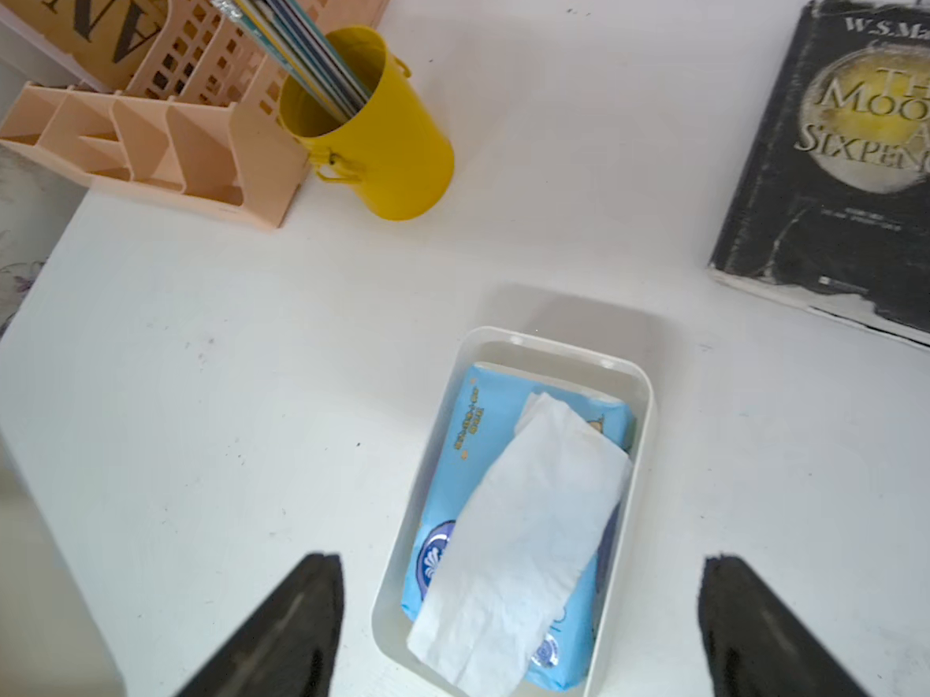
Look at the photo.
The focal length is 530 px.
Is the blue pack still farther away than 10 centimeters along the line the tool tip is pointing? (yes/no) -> yes
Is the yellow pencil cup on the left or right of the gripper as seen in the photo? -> left
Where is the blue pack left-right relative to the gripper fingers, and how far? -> 1.3 centimeters left
